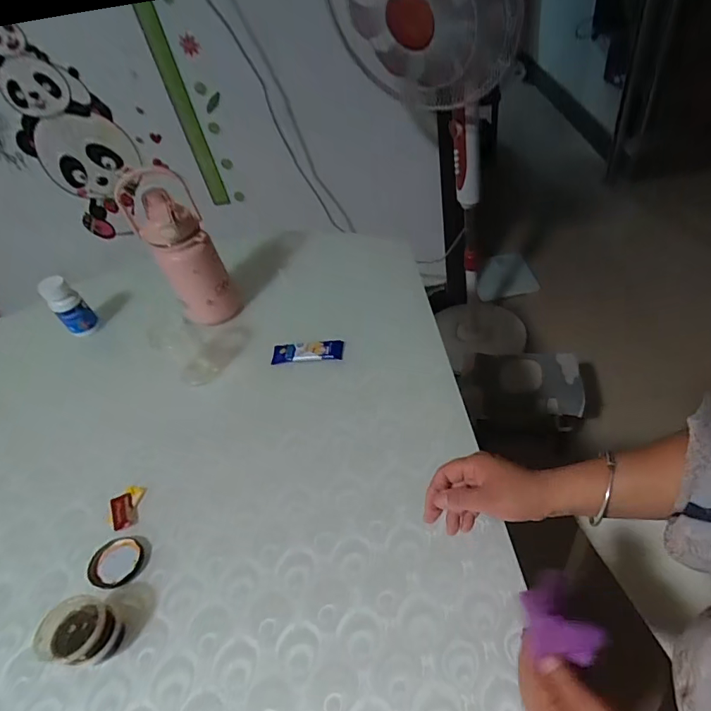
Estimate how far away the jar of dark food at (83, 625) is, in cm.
54.4
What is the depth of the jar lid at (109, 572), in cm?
62.3
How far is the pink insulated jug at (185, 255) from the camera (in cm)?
84.1
